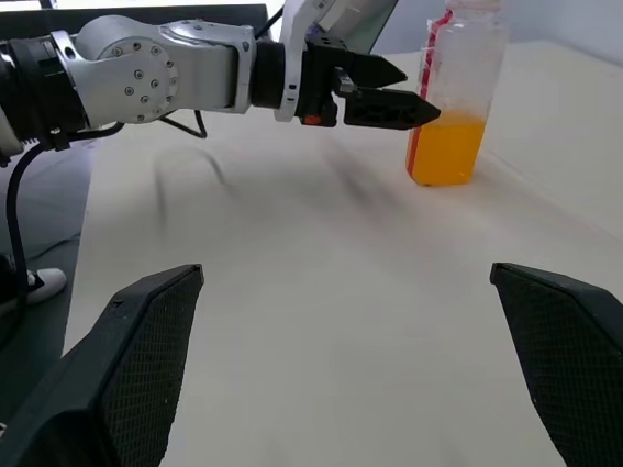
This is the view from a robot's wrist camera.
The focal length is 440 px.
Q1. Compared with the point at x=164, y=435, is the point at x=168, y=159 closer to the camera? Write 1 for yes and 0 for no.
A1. 0

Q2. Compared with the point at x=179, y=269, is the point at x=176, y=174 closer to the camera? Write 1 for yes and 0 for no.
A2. 0

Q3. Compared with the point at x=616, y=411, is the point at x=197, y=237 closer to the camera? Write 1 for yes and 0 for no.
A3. 0

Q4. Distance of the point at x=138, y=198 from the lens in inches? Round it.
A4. 15 in

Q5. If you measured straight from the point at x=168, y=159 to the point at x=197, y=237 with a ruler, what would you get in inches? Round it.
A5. 5 in

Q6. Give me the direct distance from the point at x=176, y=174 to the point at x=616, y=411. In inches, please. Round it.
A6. 16 in

